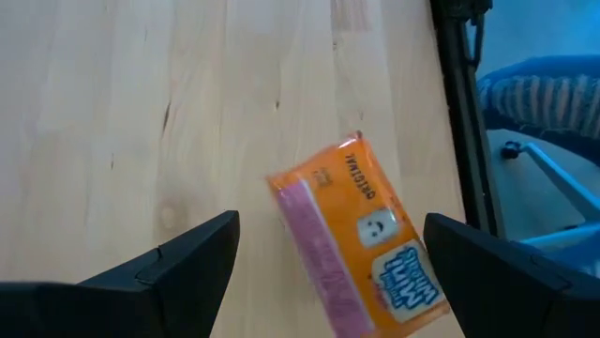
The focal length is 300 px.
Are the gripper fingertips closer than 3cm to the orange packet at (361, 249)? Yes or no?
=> yes
